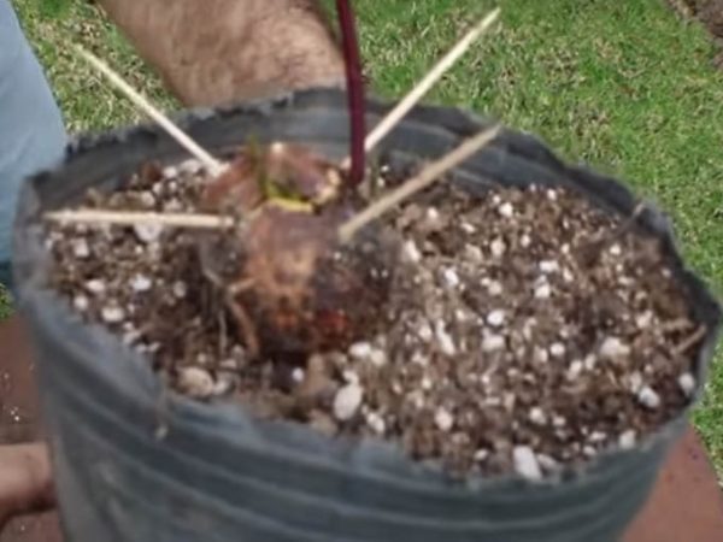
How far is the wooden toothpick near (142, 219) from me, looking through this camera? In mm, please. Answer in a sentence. In this image, the depth of the wooden toothpick near (142, 219) is roughly 581 millimetres.
